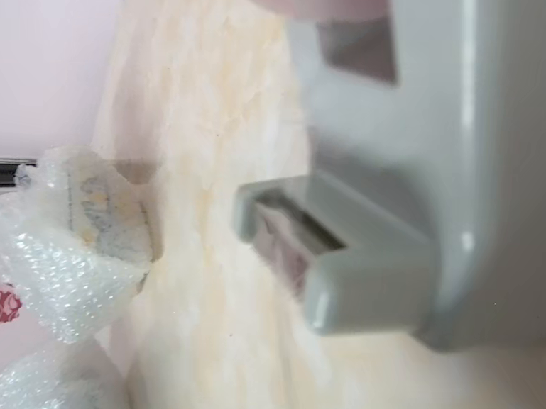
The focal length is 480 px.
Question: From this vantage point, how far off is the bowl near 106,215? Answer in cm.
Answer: 34.9 cm

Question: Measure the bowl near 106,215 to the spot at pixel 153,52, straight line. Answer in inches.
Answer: 4.5 in

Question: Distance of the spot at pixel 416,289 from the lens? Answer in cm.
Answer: 7.1 cm

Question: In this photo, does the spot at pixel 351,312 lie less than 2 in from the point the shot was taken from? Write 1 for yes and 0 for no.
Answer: 0

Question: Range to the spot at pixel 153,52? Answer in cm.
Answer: 35.2 cm

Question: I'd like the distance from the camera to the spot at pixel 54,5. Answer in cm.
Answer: 51.5 cm

